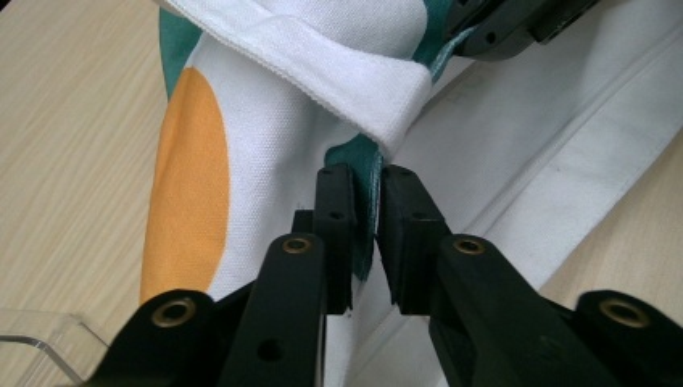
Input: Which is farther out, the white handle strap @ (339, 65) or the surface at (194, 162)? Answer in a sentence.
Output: Between the white handle strap @ (339, 65) and the surface at (194, 162), the object deeper in the scene is the surface at (194, 162).
